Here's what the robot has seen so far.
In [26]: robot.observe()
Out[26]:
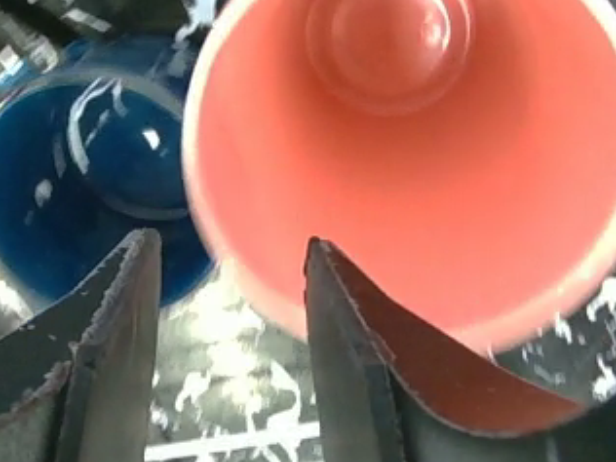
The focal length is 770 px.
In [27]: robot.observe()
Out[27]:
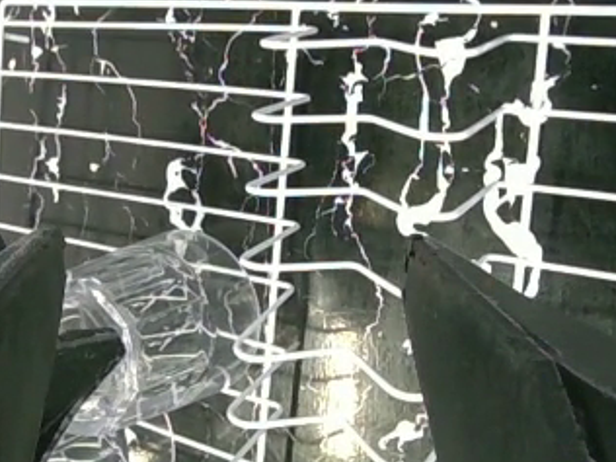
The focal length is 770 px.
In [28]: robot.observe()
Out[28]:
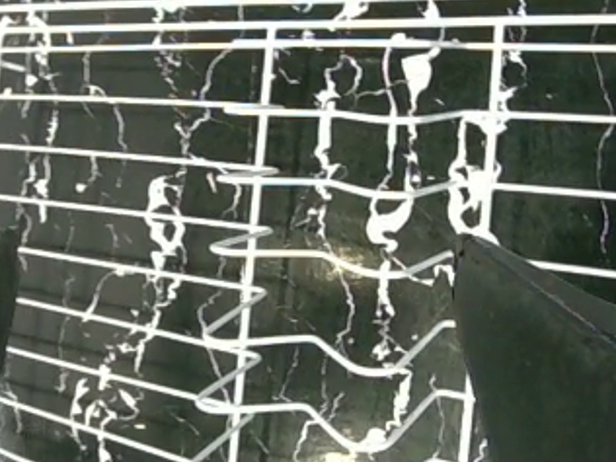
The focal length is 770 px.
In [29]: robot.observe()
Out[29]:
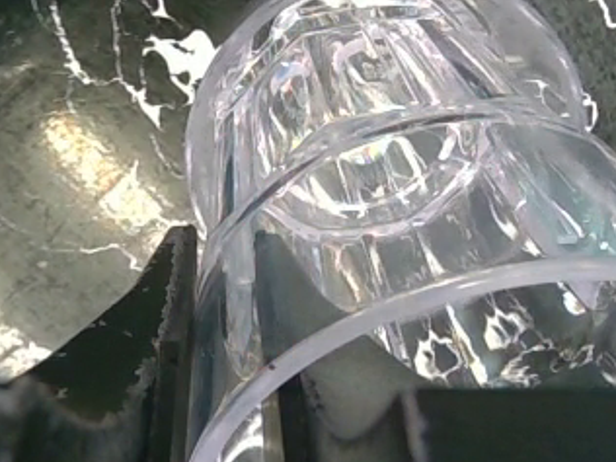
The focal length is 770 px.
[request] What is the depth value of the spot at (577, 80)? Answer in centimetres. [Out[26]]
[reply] Approximately 16.8 cm.
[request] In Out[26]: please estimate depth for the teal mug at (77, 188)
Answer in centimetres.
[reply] It's roughly 30.4 cm from the lens.
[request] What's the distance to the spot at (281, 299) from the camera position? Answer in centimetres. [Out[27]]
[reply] It's 38.1 cm away.
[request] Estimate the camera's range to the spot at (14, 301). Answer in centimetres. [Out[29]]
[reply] 27.5 cm or so.
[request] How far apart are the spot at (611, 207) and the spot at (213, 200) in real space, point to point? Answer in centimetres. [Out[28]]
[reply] About 19.5 cm.
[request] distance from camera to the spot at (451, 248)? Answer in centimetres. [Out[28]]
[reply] Depth: 36.2 cm.
